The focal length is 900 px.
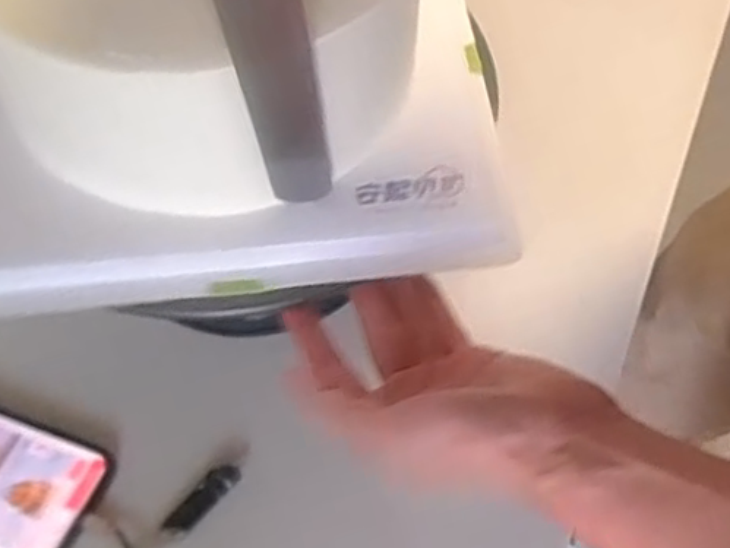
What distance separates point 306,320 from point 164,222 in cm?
8.0

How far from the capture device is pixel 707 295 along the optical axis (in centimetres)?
55.5

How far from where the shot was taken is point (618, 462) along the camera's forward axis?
0.322m

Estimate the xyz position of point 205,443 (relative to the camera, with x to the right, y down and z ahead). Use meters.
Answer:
(-0.090, 0.098, 0.532)

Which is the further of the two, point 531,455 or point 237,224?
point 237,224

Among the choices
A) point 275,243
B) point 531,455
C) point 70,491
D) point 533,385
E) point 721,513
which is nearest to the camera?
point 721,513

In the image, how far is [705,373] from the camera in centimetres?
61.0

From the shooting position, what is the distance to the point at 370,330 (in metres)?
0.428

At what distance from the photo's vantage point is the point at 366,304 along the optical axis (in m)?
0.434

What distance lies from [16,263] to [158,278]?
0.196 feet

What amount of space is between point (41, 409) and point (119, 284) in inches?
5.56

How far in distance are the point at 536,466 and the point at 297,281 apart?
0.518 feet

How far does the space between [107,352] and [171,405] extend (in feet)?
0.163

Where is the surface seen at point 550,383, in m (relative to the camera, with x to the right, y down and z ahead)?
(0.078, 0.046, 0.367)

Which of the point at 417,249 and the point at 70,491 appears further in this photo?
the point at 70,491

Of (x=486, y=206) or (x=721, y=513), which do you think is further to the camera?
(x=486, y=206)

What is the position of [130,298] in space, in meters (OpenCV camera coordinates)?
(-0.107, 0.012, 0.434)

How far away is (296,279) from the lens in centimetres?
43.4

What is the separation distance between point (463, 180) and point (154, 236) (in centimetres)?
14.7

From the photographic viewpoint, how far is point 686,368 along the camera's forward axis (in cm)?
63.4

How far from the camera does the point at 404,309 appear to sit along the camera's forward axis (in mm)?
433

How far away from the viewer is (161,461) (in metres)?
0.525

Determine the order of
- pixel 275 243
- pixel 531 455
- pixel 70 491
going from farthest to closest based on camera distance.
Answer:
1. pixel 70 491
2. pixel 275 243
3. pixel 531 455
